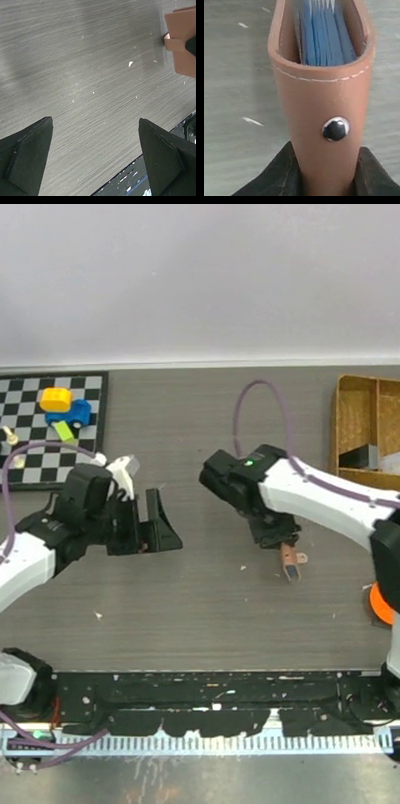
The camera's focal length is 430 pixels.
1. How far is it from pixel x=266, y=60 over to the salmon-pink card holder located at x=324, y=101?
About 4.0 in, straight-line.
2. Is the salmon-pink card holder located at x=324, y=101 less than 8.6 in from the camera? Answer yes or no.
Yes.
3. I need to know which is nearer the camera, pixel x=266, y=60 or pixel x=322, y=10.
I'd say pixel x=322, y=10.
